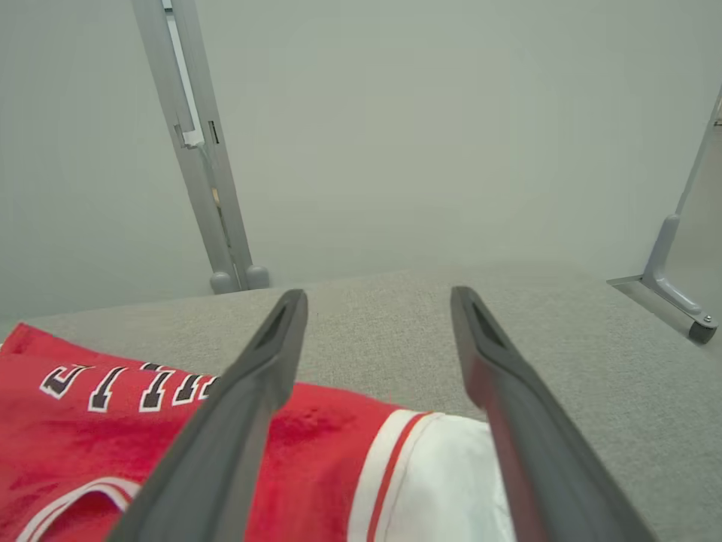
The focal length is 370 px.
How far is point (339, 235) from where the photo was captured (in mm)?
713

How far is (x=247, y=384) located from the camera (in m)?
0.077

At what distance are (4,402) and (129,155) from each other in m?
0.461

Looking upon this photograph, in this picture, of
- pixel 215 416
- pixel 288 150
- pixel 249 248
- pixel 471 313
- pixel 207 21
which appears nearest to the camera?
pixel 215 416

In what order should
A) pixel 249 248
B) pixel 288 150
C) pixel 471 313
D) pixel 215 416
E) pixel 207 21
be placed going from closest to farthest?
pixel 215 416 < pixel 471 313 < pixel 207 21 < pixel 288 150 < pixel 249 248

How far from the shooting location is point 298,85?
22.65 inches

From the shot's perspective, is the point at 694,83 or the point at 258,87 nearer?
the point at 258,87

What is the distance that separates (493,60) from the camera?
0.605 m

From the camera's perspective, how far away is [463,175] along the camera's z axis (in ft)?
2.285

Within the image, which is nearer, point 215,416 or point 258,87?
point 215,416

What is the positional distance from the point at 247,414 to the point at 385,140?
624 mm

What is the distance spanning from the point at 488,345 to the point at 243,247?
657mm

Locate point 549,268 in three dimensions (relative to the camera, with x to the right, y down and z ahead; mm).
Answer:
(217, -3, 424)

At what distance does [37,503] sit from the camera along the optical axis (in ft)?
0.575

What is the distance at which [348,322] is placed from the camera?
34.1 centimetres

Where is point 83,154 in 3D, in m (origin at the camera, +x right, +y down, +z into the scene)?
(-0.423, -0.177, 0.561)

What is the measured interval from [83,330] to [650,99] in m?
0.961

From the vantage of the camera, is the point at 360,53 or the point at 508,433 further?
the point at 360,53

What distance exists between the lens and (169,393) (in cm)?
20.9

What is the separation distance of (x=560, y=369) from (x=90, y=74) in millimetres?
678

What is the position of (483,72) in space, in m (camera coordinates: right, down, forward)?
(0.204, -0.330, 0.612)

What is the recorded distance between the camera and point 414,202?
70.4cm

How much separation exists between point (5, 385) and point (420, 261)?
0.648 meters
